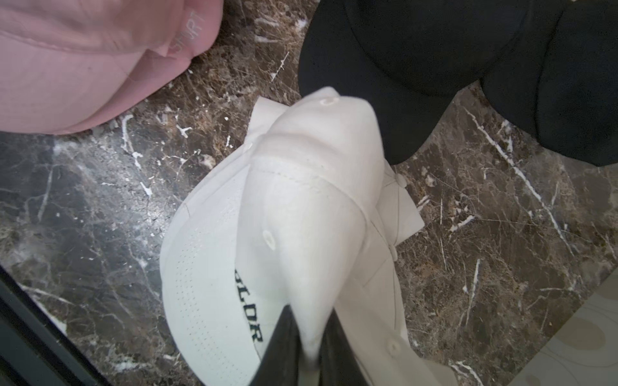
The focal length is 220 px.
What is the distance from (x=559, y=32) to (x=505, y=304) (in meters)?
0.328

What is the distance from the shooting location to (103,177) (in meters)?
0.197

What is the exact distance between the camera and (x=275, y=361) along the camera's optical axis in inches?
2.43

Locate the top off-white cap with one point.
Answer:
(301, 200)

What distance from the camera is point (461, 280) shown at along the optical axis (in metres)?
0.283

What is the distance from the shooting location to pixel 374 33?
0.193 m

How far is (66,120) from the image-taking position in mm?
165

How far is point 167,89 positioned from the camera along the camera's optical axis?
204 millimetres

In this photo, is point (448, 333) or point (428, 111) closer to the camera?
point (428, 111)

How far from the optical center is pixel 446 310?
281 millimetres

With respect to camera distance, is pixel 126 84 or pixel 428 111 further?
pixel 428 111

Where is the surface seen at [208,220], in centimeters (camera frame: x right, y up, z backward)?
(-8.1, -2.2, -17.5)

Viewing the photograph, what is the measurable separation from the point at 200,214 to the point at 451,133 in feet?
0.971

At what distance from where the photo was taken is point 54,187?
0.624ft

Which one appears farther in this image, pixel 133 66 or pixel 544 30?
pixel 544 30

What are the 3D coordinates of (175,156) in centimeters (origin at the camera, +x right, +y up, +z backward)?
(-12.7, 3.2, -20.8)

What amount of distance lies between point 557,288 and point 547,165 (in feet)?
0.562

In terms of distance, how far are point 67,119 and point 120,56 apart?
6.6cm
